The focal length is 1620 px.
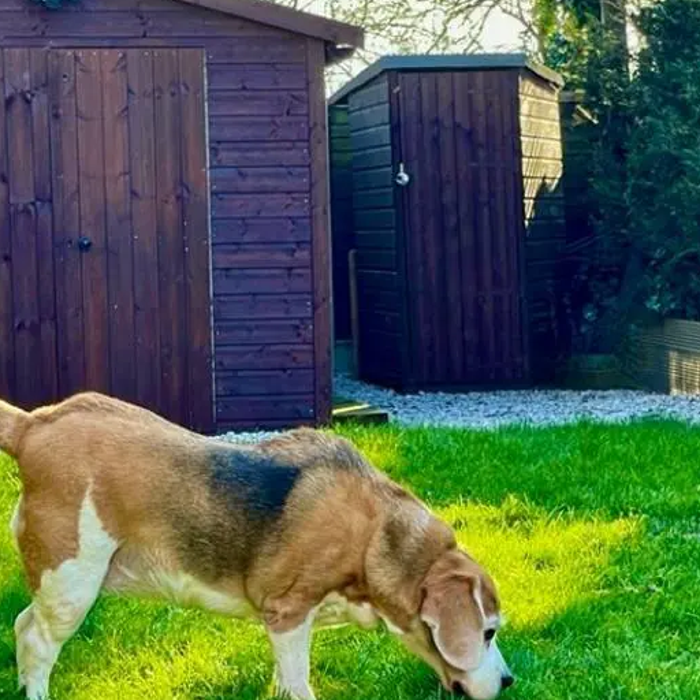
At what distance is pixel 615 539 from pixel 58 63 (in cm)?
572

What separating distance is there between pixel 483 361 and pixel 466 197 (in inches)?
52.3

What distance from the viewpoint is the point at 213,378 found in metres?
10.6

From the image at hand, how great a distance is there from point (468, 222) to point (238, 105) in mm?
3115

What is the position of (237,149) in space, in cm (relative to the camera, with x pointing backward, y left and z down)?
(-1056, 73, -130)

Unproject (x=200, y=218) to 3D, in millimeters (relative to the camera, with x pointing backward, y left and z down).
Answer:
(-10534, 970, -853)

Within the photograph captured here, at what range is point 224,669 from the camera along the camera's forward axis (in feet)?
15.0

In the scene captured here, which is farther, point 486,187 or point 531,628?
point 486,187

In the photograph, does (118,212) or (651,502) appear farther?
(118,212)

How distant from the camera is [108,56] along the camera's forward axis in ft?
34.2

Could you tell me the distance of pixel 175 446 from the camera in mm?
4311

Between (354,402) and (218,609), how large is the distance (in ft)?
24.2

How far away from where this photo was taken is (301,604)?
13.7ft

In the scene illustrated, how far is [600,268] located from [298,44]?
390 cm

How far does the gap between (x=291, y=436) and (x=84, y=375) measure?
20.4 feet

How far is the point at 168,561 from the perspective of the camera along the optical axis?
166 inches

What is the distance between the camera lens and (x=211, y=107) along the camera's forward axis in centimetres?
1055

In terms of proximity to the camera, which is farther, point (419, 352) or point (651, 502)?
point (419, 352)

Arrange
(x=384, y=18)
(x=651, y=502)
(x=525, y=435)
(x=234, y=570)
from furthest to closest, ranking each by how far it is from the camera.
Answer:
(x=384, y=18)
(x=525, y=435)
(x=651, y=502)
(x=234, y=570)

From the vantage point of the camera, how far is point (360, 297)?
1427cm

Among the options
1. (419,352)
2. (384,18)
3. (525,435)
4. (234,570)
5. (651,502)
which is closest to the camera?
(234,570)

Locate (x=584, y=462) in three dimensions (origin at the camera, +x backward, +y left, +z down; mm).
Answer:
(-7855, -1134, 546)

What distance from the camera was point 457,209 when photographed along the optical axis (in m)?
13.1
